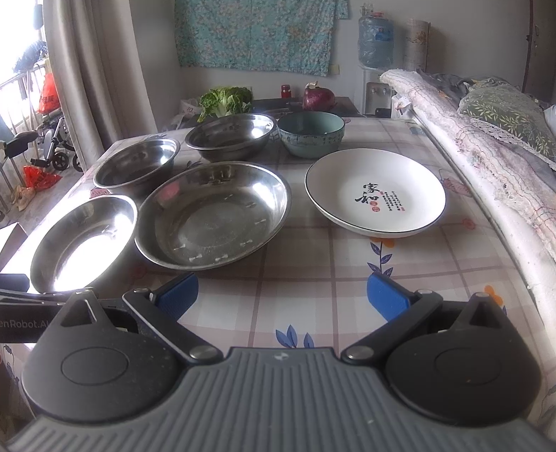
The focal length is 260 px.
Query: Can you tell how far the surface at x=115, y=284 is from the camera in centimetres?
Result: approx. 26.6 centimeters
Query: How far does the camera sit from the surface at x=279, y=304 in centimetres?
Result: approx. 24.3 centimeters
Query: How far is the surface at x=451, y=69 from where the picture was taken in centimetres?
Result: approx. 157.8 centimeters
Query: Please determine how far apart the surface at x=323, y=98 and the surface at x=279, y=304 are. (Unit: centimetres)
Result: approx. 61.1 centimeters
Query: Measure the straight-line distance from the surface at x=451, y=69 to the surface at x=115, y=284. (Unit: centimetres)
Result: approx. 250.6 centimeters
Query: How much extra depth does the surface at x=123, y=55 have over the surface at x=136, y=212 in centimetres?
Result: approx. 97.0 centimeters
